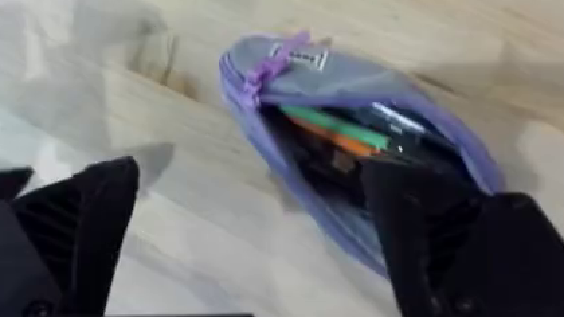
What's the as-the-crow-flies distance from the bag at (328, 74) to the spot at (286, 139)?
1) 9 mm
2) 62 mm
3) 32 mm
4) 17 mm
2

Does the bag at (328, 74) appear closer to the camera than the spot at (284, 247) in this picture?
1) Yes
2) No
1

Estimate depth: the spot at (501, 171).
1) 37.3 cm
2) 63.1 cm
1

